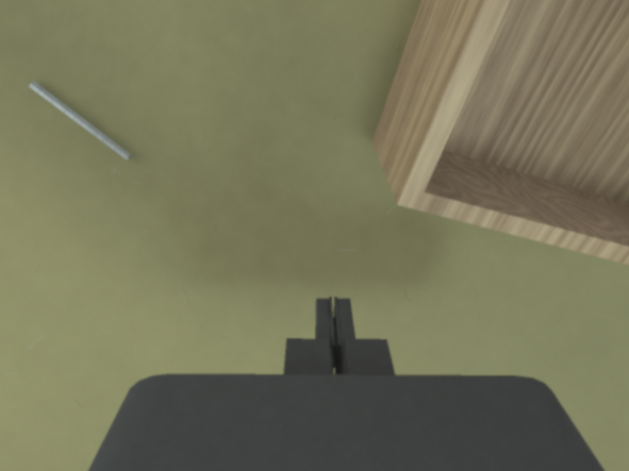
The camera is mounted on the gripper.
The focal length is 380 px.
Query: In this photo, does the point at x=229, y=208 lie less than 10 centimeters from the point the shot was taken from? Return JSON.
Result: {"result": false}
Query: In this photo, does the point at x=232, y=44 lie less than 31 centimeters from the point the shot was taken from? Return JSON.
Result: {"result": true}
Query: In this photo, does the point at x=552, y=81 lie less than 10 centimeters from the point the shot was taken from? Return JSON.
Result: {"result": false}
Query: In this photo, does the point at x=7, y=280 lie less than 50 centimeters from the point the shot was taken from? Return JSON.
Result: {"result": true}
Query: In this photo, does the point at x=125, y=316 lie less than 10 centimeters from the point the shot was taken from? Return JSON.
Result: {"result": false}
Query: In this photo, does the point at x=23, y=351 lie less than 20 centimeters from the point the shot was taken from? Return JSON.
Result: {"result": false}
